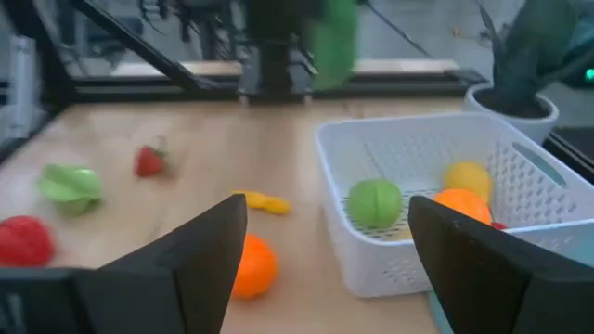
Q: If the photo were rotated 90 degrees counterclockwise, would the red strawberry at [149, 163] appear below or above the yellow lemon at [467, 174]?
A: Below
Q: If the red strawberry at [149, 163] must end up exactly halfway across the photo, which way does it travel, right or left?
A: Right
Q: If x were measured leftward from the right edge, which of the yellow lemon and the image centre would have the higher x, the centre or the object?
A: The centre
